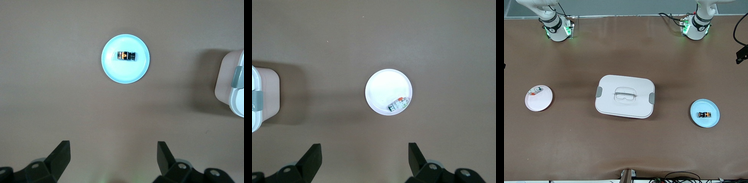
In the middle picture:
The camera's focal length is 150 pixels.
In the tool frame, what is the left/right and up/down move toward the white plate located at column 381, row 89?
4.3 cm to the right, 2.1 cm up
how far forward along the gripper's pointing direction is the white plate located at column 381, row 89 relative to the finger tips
43.4 cm
